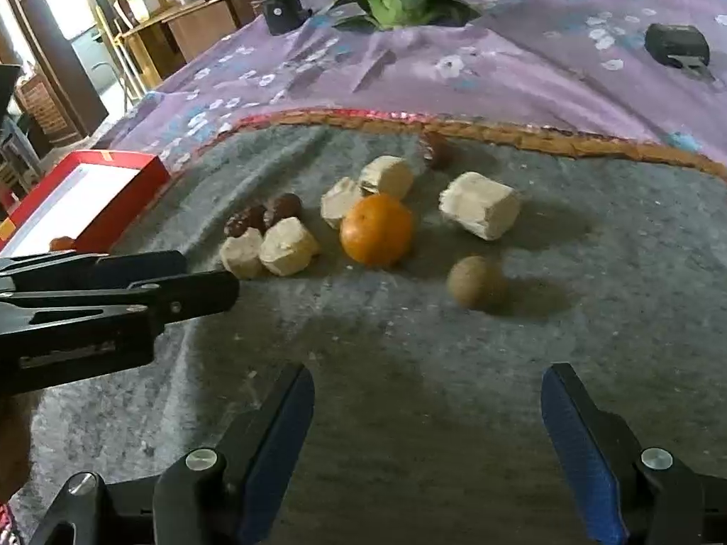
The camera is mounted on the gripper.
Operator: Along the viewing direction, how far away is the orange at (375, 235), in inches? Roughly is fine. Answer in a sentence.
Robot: Along the camera's viewing axis, the orange at (375, 235) is 8 in out.
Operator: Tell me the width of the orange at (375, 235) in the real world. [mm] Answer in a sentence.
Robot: The real-world width of the orange at (375, 235) is close to 33 mm.
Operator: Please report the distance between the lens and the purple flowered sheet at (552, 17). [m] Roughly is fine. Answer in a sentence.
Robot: The z-distance from the camera to the purple flowered sheet at (552, 17) is 0.39 m.
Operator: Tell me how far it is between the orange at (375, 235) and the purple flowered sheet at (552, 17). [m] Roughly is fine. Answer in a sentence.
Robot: The orange at (375, 235) and the purple flowered sheet at (552, 17) sit about 0.35 m from each other.
